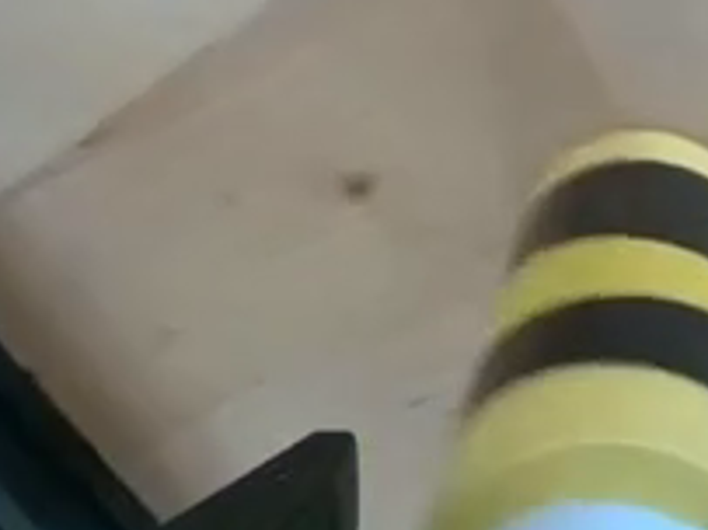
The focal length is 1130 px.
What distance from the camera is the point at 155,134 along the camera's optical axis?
0.171m

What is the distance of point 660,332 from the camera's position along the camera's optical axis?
0.321 ft

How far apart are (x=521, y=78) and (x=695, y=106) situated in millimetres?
24

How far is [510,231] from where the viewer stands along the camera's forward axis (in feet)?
0.537

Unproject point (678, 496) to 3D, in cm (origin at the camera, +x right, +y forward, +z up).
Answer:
(2.4, 8.1, -1.7)

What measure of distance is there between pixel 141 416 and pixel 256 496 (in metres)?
0.110

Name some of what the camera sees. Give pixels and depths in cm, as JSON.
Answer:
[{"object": "yellow-and-black striped post", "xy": [626, 360], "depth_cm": 9.4}]

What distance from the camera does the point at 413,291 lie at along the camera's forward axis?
172 mm

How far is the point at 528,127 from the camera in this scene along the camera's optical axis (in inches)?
6.13

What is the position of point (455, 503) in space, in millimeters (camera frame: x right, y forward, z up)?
(8, 87, -19)

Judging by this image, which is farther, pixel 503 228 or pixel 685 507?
pixel 503 228

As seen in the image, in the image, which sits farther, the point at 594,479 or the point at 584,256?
the point at 584,256

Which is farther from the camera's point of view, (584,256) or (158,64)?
(158,64)

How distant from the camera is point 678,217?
123mm

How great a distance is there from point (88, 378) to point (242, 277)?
0.035m

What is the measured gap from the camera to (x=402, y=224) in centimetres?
16.7

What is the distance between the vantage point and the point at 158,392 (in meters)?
0.192

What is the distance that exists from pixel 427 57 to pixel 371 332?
0.045m
